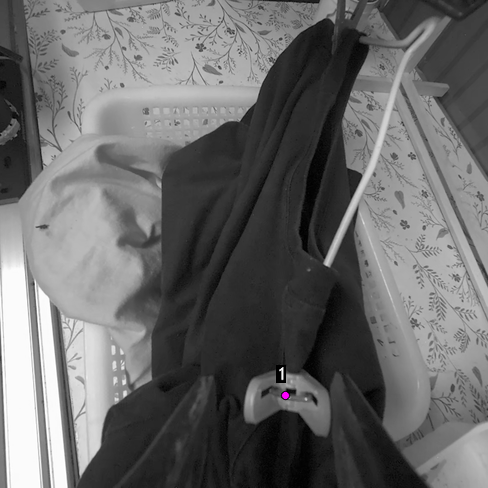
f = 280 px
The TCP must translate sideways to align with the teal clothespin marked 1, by 0.3 cm to the right.
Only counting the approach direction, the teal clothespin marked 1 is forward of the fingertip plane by 1.7 cm.
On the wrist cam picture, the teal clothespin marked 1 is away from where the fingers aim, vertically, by 2.6 cm down.
